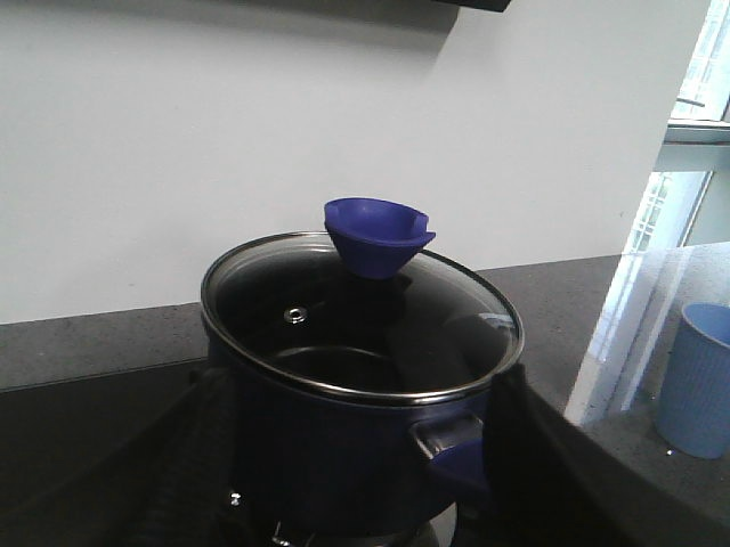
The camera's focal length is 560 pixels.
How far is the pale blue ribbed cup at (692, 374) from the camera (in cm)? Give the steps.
Physical span ≈ 12.2 cm
Edges: (692, 303), (692, 455)
Span in pixels = 455 - 303 = 152 px
Depth = focal length × physical span / span in pixels = 560 × 12.2 / 152 = 44.9 cm
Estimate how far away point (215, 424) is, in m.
0.093
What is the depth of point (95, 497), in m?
0.067
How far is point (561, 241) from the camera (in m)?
0.766
